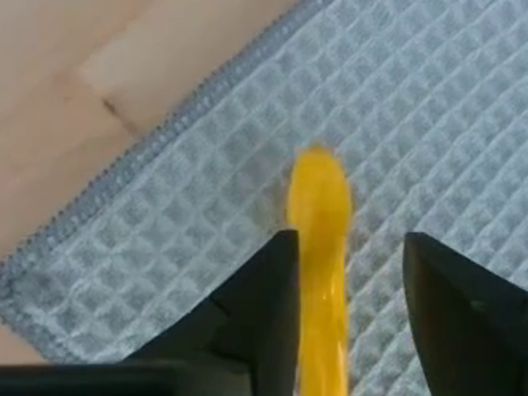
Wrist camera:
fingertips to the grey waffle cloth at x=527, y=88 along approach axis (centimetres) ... 5
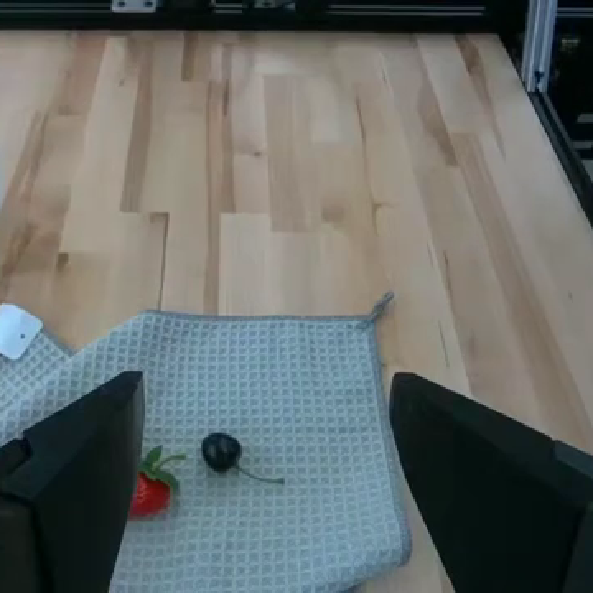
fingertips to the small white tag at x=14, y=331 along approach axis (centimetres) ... 26
